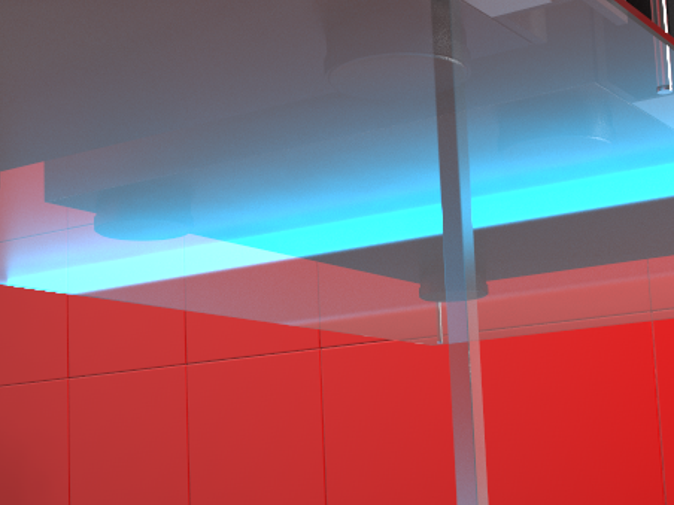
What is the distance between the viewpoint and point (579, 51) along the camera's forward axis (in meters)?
0.46

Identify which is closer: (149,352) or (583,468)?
(583,468)

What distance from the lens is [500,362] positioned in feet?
11.4

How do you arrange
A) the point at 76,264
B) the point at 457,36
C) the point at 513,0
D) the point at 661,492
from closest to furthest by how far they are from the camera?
the point at 513,0
the point at 457,36
the point at 76,264
the point at 661,492

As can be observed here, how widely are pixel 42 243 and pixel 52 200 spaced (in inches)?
4.3

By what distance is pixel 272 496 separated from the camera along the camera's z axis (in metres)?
3.82

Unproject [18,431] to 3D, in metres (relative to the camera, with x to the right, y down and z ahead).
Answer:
(-1.06, 0.60, 4.44)

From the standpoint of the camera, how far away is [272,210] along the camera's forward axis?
0.70m

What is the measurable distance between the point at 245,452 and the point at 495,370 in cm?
86

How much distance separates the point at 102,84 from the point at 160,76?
23mm

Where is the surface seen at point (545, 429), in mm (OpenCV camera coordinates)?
(535, 456, 3365)

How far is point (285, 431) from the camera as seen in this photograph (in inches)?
151

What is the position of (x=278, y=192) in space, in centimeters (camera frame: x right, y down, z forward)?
(-3, -3, 66)

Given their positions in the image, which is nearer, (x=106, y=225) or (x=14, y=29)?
(x=14, y=29)

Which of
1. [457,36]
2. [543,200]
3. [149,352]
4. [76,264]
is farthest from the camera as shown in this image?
[149,352]

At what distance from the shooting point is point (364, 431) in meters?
3.67

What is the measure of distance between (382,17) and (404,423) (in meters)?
3.23

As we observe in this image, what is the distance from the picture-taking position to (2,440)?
14.7ft

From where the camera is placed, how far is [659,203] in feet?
2.35

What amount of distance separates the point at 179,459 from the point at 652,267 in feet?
10.7

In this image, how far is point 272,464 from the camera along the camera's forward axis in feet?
12.6

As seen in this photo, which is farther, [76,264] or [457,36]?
[76,264]

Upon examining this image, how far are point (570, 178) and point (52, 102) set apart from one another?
27 centimetres
